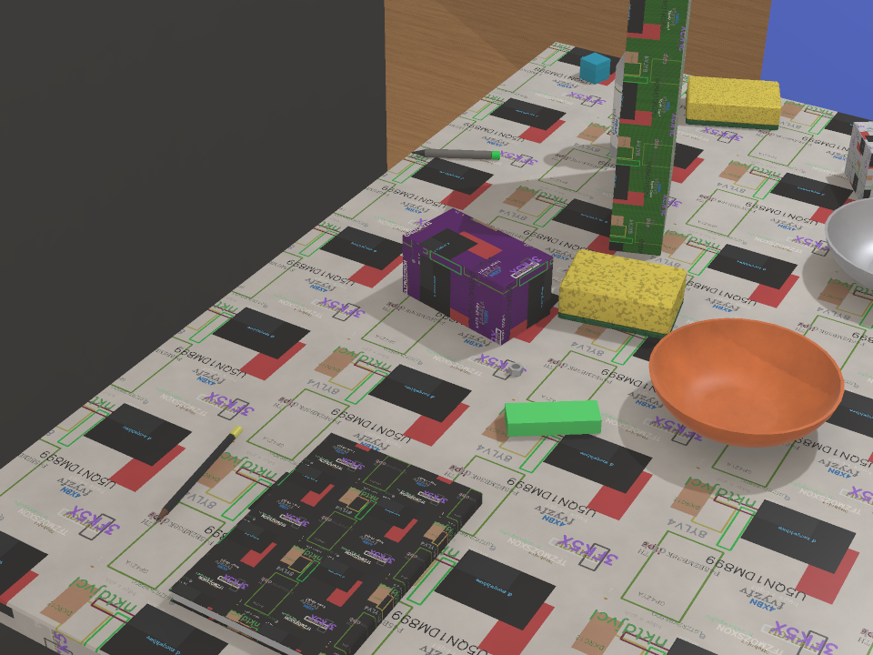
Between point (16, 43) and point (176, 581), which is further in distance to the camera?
point (16, 43)

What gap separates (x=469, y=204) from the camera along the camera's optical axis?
1.678 metres

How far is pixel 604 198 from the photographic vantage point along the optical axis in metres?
1.689

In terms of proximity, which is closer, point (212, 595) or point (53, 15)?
point (212, 595)

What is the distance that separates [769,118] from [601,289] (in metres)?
0.487

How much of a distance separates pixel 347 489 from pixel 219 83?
0.802 metres

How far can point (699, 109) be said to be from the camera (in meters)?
1.826

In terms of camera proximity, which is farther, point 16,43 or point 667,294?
point 16,43

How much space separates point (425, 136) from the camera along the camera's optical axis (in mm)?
3396

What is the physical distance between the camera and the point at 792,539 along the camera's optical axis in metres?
1.231

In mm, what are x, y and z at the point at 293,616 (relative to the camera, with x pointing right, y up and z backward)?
(-111, -224, -1140)

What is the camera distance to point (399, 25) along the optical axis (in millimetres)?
3901

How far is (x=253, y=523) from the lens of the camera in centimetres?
122.5

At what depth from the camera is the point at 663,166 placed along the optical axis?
1527 millimetres

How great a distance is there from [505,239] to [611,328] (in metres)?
0.139

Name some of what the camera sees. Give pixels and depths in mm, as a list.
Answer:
- pen [458, 154]: 1759 mm
- box [477, 275]: 1432 mm

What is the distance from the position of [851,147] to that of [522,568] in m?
0.771

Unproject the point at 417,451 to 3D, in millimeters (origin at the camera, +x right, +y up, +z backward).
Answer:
(-17, -111, -1321)
